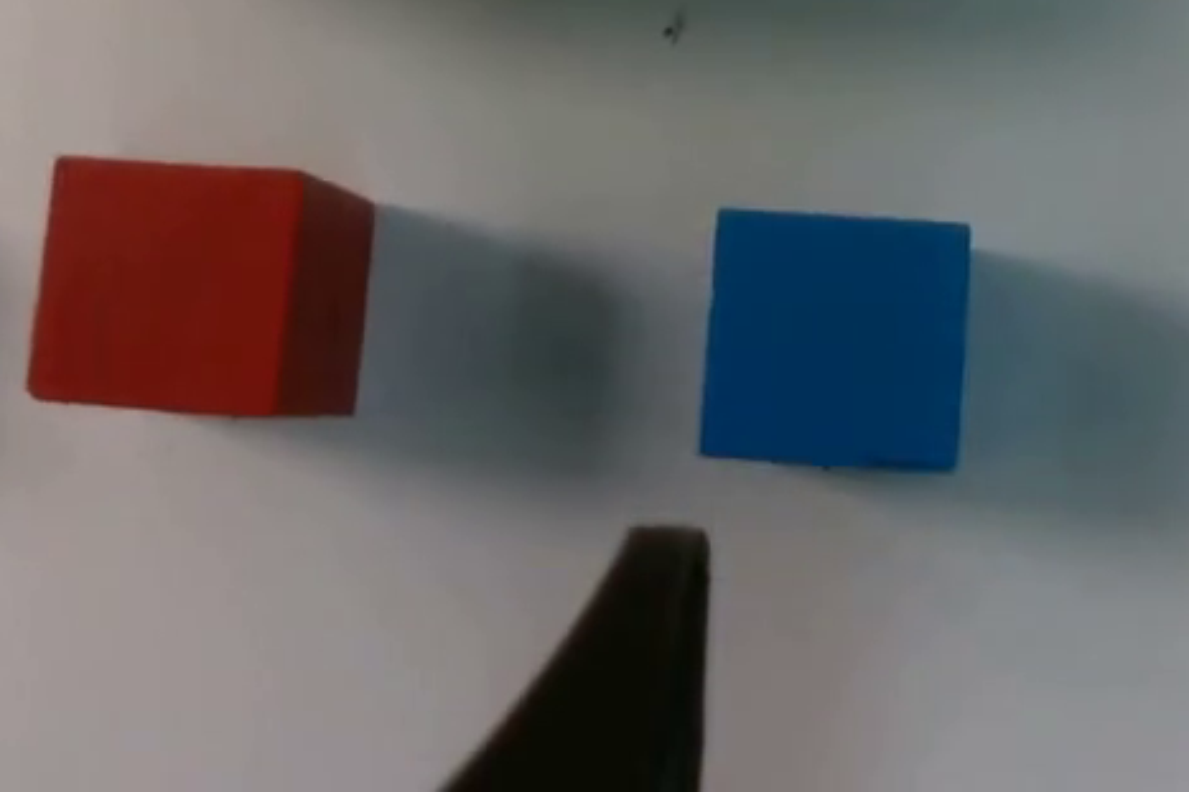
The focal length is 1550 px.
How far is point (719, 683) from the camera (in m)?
0.344
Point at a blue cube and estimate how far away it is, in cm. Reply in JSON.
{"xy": [836, 337], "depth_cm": 30.3}
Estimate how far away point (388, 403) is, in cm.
35.5
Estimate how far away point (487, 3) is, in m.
0.368
